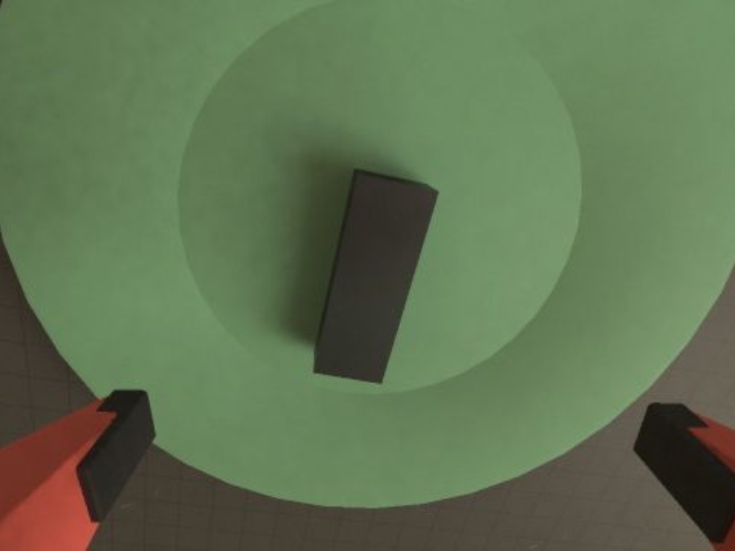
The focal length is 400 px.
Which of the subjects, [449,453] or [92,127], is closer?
[92,127]

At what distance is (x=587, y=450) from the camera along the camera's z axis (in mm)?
195

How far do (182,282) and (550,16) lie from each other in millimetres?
144

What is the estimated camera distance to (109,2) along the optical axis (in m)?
0.104

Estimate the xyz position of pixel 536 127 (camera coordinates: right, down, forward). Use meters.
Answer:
(0.054, -0.048, 0.135)

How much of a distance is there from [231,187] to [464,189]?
0.259 ft

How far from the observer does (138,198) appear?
12.7 cm

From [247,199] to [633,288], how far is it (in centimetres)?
14.1

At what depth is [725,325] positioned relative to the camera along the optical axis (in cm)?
17.6

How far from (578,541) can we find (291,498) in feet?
0.509

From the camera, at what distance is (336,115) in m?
0.128

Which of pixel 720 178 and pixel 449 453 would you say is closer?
pixel 720 178

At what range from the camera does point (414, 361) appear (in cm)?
16.4

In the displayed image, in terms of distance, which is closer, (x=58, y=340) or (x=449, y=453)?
(x=58, y=340)

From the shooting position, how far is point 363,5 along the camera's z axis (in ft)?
0.386

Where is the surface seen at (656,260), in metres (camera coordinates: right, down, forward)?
(0.100, -0.005, 0.149)

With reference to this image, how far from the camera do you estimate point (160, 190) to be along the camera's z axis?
129 mm

